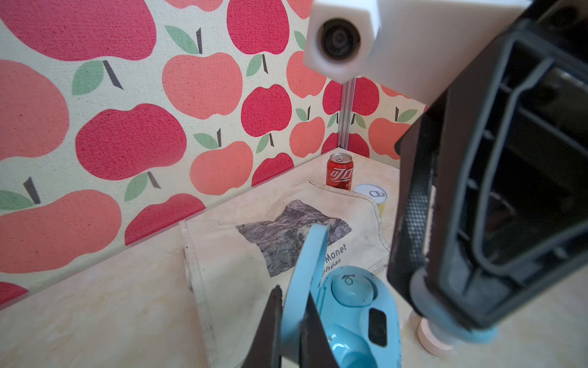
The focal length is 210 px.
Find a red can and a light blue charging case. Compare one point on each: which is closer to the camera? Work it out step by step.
Red can: pixel (340, 165), depth ≈ 49.0 cm
Light blue charging case: pixel (354, 299), depth ≈ 9.7 cm
Depths: 9.7 < 49.0
Closer: light blue charging case
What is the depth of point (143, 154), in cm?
44.2
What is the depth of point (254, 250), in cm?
30.6
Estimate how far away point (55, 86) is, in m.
0.332
